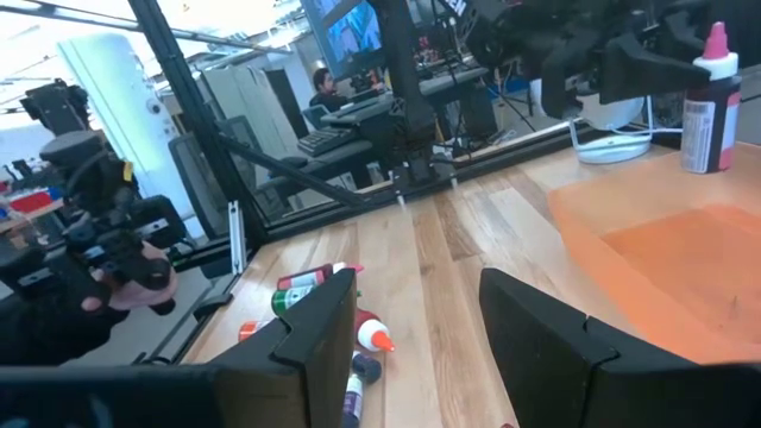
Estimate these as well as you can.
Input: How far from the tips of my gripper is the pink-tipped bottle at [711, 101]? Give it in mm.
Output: 342 millimetres
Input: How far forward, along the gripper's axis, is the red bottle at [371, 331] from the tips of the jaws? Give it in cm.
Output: 20.8 centimetres
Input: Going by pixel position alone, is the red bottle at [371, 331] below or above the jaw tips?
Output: below
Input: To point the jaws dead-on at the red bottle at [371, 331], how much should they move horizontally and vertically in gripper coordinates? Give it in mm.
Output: 21 millimetres left and 173 millimetres down
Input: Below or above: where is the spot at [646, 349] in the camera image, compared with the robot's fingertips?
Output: below
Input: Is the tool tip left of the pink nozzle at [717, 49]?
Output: yes
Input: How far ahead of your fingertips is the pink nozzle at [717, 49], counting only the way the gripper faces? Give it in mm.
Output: 234 millimetres
